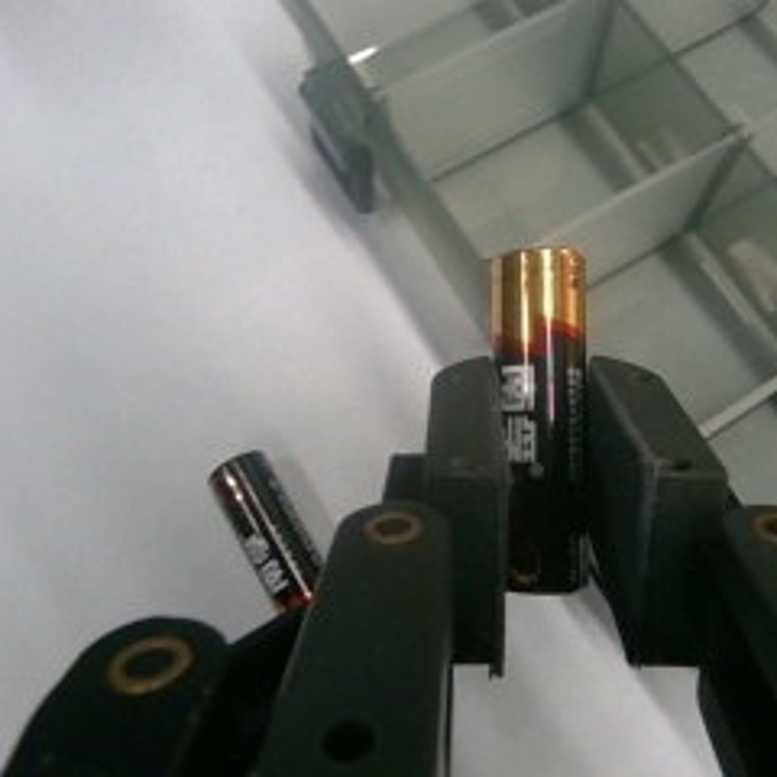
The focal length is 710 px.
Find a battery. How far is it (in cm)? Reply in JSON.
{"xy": [535, 273], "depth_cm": 9.9}
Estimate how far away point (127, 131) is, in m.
0.200
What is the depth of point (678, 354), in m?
0.180
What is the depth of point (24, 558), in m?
0.167
